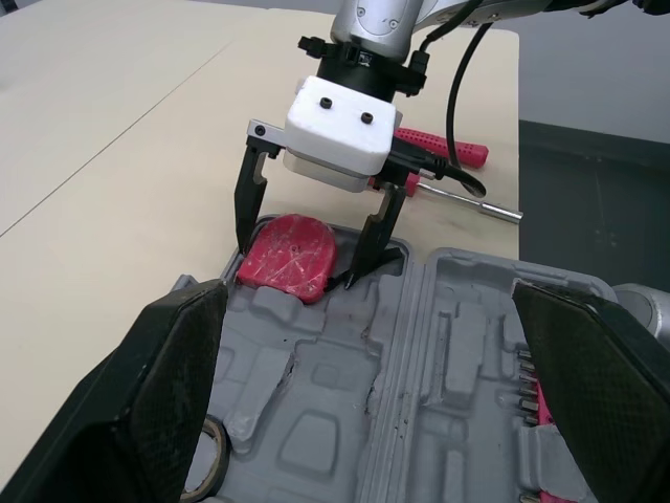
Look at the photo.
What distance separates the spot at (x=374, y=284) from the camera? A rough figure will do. approximately 0.28 metres
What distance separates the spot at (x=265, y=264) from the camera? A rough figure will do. approximately 0.28 metres
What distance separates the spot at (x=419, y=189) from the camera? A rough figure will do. approximately 0.35 metres
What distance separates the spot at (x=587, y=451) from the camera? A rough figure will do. approximately 0.07 metres
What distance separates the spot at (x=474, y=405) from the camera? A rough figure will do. approximately 0.22 metres
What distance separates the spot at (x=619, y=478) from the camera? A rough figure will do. approximately 0.06 metres
